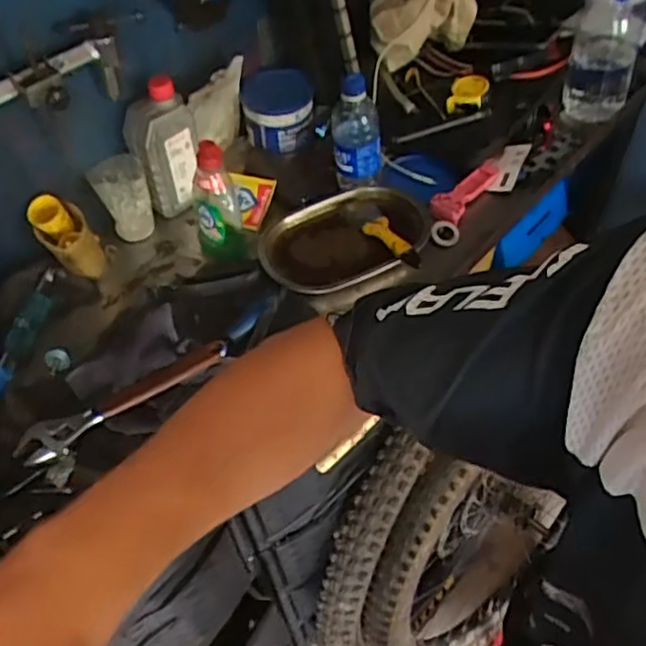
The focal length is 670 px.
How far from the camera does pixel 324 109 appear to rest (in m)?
1.008

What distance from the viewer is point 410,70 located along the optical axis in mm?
1018

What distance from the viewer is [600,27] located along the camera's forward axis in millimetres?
983

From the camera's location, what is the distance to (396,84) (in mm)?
1037

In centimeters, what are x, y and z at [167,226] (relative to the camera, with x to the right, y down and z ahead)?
(-21.6, -13.4, 92.4)

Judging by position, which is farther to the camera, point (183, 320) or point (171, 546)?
point (183, 320)

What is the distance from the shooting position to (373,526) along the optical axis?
0.888m

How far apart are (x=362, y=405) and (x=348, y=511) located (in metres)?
0.550

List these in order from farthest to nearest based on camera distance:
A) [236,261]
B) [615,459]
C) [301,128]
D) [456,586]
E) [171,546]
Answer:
[456,586] → [301,128] → [236,261] → [171,546] → [615,459]

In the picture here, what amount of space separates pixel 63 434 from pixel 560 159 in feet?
2.421

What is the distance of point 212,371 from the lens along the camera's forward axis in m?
0.740

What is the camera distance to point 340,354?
1.284ft

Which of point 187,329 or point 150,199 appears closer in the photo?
point 187,329

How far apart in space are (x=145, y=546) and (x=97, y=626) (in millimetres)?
39

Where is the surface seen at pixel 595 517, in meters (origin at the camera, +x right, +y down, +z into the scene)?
(0.122, 0.087, 0.298)

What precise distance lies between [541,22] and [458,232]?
417 millimetres

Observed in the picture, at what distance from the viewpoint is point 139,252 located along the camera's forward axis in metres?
0.899

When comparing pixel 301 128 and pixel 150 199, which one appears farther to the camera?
pixel 301 128

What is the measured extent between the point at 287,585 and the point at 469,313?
0.784 m

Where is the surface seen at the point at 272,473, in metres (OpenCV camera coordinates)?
(-0.028, 0.085, 0.377)

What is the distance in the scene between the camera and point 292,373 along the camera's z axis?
37.9 centimetres

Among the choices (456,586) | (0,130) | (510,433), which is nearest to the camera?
(510,433)

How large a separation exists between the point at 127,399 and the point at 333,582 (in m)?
0.414
